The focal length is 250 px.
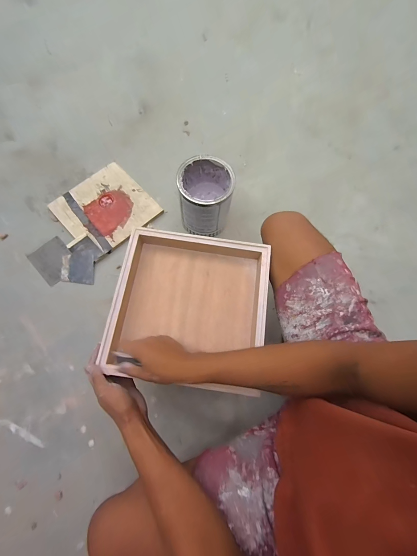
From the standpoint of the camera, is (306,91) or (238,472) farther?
(306,91)

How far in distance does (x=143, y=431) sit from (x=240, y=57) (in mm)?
1466

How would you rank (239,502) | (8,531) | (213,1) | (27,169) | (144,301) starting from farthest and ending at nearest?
1. (213,1)
2. (27,169)
3. (8,531)
4. (144,301)
5. (239,502)

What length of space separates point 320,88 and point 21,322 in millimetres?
1451

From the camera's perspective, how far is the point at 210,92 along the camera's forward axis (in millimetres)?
1074

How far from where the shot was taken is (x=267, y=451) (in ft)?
1.49

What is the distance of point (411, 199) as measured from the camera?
35.99 inches

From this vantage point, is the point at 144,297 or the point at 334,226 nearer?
the point at 144,297

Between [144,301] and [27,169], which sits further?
[27,169]

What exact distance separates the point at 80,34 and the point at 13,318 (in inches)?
50.52

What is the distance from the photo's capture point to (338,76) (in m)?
1.05

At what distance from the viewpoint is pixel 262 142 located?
3.212 feet

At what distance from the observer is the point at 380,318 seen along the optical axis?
2.707 ft

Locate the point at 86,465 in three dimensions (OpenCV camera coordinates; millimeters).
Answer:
(-319, 492, 647)

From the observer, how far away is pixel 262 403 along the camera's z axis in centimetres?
69.6

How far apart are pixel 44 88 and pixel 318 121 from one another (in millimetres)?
1139

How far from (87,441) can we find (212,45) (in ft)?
5.39

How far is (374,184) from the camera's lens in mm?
947

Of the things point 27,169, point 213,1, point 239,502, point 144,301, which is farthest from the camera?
point 213,1

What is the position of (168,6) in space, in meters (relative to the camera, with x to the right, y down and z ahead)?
(-0.197, -1.347, 1.223)

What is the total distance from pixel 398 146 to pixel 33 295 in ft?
4.64

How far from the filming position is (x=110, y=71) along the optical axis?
1.07 m

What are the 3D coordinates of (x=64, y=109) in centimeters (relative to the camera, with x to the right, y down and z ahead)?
(-57.6, -67.2, 98.8)
